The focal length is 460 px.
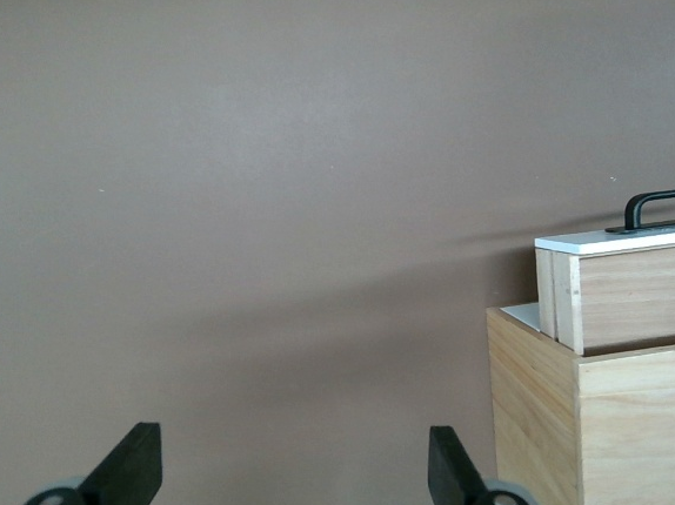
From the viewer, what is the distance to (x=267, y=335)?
0.579 meters

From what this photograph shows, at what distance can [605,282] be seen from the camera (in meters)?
0.418

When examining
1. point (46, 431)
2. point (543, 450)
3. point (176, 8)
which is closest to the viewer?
point (543, 450)

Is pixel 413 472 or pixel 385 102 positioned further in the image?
pixel 413 472

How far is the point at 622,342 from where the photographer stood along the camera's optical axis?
1.398ft

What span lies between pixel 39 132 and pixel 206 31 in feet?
0.762

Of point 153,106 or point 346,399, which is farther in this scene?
point 346,399

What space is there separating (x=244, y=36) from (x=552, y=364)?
1.599 feet

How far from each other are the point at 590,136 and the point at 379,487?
1.770 ft

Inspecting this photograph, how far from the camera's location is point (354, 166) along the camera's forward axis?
563 millimetres

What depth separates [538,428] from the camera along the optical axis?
47.6cm

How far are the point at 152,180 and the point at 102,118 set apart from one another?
0.091m

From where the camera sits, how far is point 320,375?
59.2 cm

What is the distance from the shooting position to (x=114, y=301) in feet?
1.838

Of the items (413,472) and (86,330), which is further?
(413,472)

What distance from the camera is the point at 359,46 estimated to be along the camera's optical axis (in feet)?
1.786

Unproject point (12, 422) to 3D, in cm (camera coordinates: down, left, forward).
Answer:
(22.0, 42.1, 56.9)

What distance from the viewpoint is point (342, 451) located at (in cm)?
60.6

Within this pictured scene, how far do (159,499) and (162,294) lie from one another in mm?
283

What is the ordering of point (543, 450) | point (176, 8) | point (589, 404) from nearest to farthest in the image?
1. point (589, 404)
2. point (543, 450)
3. point (176, 8)

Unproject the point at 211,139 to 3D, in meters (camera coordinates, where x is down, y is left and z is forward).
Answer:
(-0.136, 0.152, 0.546)

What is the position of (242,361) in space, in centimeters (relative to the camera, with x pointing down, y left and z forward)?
(14.0, 12.2, 58.1)

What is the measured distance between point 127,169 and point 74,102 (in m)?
0.097
